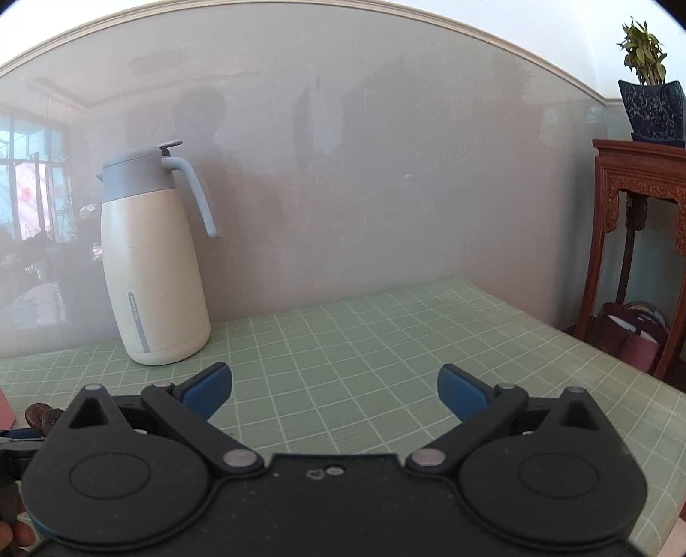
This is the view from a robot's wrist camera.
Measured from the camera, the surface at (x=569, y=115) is 621 mm away.
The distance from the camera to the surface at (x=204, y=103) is 387 mm.
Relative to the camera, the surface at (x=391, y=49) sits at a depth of 442 mm.
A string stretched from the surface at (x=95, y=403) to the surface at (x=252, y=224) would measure 423 mm.
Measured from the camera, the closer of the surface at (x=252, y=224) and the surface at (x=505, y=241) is the surface at (x=252, y=224).
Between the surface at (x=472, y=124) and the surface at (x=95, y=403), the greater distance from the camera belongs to the surface at (x=472, y=124).
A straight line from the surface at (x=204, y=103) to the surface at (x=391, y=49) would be 335 mm long.
